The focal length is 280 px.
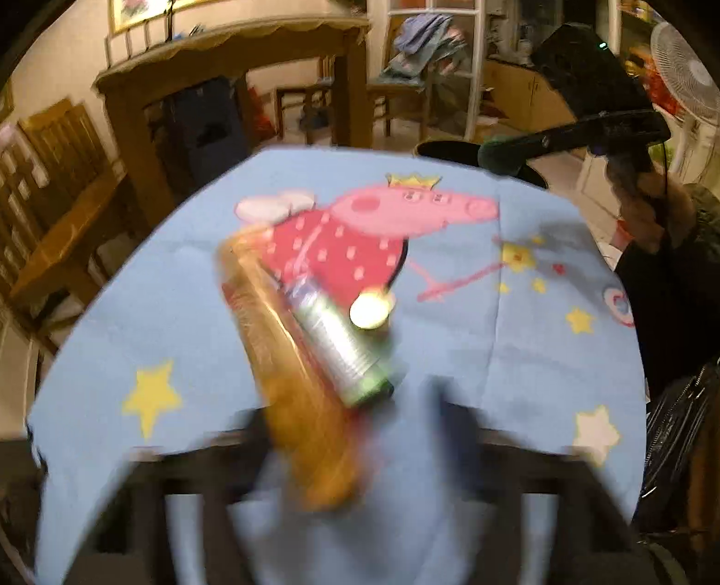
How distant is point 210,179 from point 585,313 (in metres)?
1.533

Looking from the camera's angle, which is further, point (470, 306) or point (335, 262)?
point (335, 262)

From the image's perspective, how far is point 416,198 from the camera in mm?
267

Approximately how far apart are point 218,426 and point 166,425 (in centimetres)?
3.8

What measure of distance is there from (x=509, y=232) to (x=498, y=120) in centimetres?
197.6

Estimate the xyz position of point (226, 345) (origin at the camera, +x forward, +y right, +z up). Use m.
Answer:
(0.160, -0.083, -0.032)

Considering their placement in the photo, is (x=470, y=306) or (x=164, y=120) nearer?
(x=470, y=306)

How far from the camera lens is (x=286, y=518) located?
0.314 feet

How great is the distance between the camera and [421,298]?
0.178 m

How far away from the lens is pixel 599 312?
16.1 centimetres

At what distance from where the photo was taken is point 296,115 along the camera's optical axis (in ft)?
6.770

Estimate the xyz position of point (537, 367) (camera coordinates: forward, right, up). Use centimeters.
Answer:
(13.9, 10.5, -4.3)

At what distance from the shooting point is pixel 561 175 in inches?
60.11

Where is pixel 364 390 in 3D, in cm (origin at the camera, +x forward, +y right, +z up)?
(11.8, 0.2, -4.3)

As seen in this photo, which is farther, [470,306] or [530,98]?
[530,98]

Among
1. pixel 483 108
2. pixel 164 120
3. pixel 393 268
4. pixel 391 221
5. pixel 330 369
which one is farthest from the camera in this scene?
pixel 483 108

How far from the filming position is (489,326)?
6.29 inches

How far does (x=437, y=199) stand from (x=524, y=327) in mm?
160

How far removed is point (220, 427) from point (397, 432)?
0.094 m

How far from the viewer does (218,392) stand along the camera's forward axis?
140 mm

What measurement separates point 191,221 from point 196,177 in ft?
3.960

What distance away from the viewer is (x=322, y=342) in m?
0.134

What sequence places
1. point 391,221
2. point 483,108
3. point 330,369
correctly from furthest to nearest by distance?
1. point 483,108
2. point 391,221
3. point 330,369
